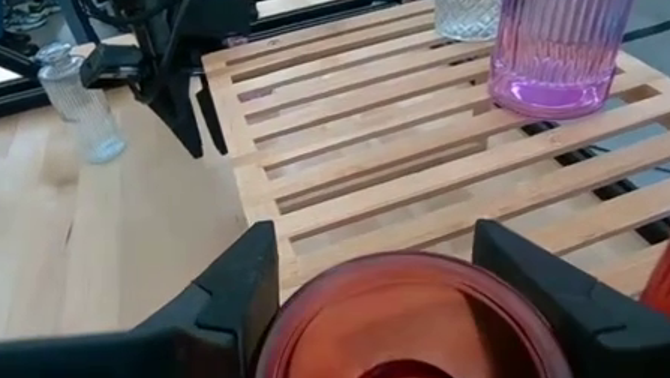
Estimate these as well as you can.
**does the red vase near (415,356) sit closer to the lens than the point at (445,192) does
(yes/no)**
yes

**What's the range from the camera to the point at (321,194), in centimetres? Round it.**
It's 25 cm away.

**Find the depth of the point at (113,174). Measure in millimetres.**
546 mm from the camera.

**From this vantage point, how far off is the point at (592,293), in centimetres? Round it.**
Maybe 7 cm.

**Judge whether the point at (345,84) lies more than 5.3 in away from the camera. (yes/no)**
yes

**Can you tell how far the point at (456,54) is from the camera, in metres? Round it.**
Its depth is about 0.33 m.

